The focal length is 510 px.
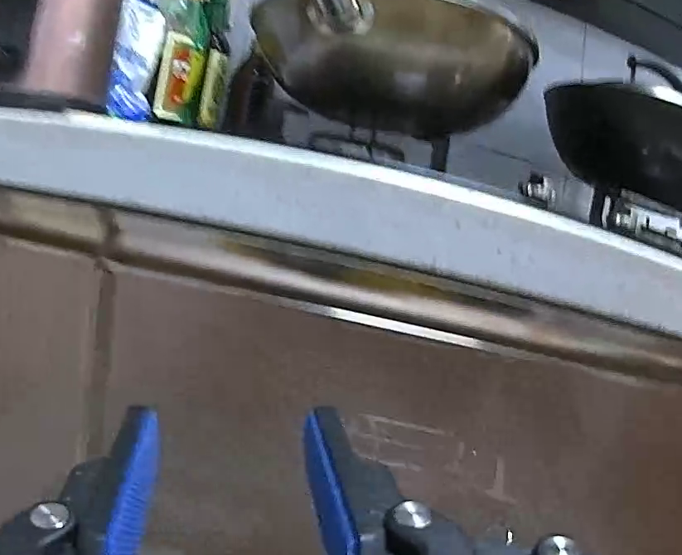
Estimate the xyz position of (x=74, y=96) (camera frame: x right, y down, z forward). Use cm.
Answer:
(-19.9, -14.3, 33.5)

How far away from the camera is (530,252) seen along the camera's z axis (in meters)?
0.274

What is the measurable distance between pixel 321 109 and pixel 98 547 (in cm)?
52.6

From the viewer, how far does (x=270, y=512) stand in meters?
0.318

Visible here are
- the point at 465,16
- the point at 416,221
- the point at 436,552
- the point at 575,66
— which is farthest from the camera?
the point at 575,66

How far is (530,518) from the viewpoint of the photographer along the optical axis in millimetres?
326

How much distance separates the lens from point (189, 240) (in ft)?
0.897

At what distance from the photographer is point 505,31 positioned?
0.426 meters

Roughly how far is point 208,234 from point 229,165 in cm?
4.1

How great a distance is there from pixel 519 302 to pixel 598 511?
0.196 meters

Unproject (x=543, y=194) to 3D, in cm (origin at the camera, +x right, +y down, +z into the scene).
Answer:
(18.0, -7.1, 41.8)

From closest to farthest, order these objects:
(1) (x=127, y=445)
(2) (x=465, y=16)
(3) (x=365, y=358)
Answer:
(1) (x=127, y=445)
(3) (x=365, y=358)
(2) (x=465, y=16)

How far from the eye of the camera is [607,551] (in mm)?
341

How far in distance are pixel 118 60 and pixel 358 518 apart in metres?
0.503

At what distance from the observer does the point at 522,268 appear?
27.6cm

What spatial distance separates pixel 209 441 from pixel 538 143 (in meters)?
0.760

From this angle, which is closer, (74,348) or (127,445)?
(127,445)

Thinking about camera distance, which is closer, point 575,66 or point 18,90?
point 18,90

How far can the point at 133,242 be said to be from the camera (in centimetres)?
27.4

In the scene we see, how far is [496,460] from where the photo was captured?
0.312 meters

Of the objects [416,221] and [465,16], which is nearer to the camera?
[416,221]

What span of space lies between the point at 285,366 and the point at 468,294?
11.3 centimetres

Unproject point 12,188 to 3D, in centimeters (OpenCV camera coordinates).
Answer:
(-20.0, -5.7, 26.3)
